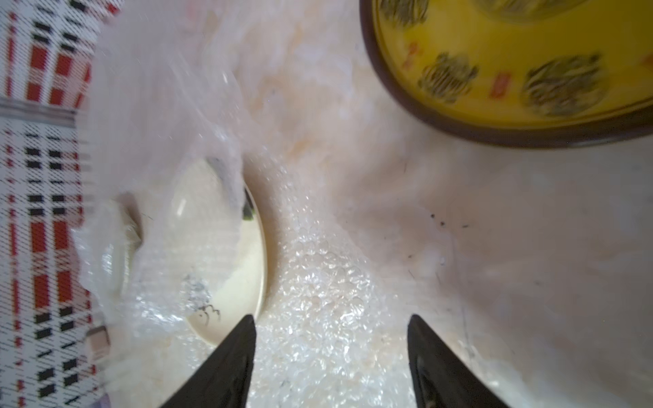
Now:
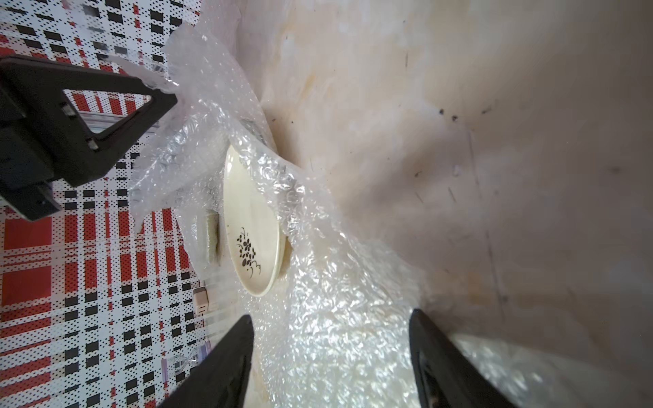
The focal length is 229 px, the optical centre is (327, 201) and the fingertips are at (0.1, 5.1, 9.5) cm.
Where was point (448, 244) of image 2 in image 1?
[433, 312]
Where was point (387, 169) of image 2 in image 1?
[384, 246]
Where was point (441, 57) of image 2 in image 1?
[434, 177]
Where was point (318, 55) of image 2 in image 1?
[314, 126]
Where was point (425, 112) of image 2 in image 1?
[419, 212]
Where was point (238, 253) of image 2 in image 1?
[183, 296]
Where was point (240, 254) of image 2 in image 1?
[189, 297]
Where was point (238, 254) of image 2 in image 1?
[184, 297]
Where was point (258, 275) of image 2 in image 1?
[217, 321]
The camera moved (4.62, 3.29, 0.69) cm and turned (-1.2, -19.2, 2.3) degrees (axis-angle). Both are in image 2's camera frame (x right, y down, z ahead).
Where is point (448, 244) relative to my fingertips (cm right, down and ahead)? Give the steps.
In image 1: (433, 312)
Lens distortion: small
With the camera's turn undone = (433, 312) rotated by (1.2, 19.2, -2.3) degrees = (552, 327)
Disparity in x = 552 - 448 = 104 px
Pixels from centre = 552 - 327 = 225 px
Depth = (focal length * move right - pixels from centre * move ahead) / disparity = (229 * 4.62 - 225 * 0.69) / 104 = (1057.98 - 155.25) / 104 = 902.73 / 104 = 8.7 cm
Right of the camera = (x - centre x) * depth / focal length = (448 - 327) * 8.7 / 229 = 4.6 cm
Down from the camera = (y - centre y) * depth / focal length = (244 - 201) * 8.7 / 229 = 1.6 cm
From the fingertips = (right, down, depth) - fingertips = (4.6, 1.6, 8.7) - (0.1, 5.1, 9.5) = (4.5, -3.5, -0.8) cm
Between the fingers? no
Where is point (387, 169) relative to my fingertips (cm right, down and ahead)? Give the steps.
In image 1: (384, 246)
Lens distortion: small
With the camera's turn undone = (384, 246) rotated by (1.2, 19.2, -2.3) degrees = (478, 243)
Disparity in x = 478 - 387 = 91 px
Pixels from centre = 478 - 327 = 151 px
Depth = (focal length * move right - pixels from centre * move ahead) / disparity = (229 * 4.62 - 151 * 0.69) / 91 = (1057.98 - 104.19) / 91 = 953.79 / 91 = 10.5 cm
Right of the camera ~ 2.8 cm
Down from the camera ~ -1.3 cm
From the fingertips = (right, down, depth) - fingertips = (2.8, -1.3, 10.5) - (0.1, 5.1, 9.5) = (2.7, -6.4, 1.0) cm
Between the fingers? no
